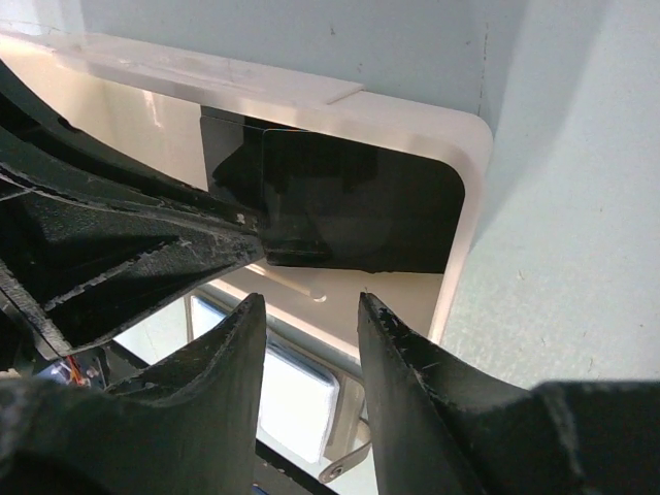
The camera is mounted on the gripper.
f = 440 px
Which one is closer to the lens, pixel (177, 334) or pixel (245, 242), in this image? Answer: pixel (245, 242)
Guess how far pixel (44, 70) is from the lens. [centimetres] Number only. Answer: 24.4
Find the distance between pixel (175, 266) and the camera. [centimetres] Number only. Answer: 16.4
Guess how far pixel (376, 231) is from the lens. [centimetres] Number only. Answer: 19.1
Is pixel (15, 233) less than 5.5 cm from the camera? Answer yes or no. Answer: no
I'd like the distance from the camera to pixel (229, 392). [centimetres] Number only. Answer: 8.0
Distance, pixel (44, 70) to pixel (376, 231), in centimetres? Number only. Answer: 21.2
